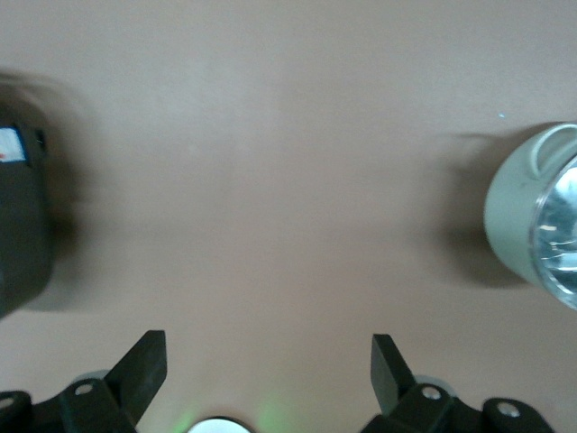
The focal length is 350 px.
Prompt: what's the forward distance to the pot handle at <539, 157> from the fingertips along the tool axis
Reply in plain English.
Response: Counting only the direction the gripper points, the pot handle at <539, 157> is ahead of the jaw tips by 0.277 metres.

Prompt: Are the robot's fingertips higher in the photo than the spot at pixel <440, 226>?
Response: No.

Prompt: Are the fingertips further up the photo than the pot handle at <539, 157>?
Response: No.

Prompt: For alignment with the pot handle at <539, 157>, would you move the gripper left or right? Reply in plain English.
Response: Relative to the gripper, the pot handle at <539, 157> is on the right.

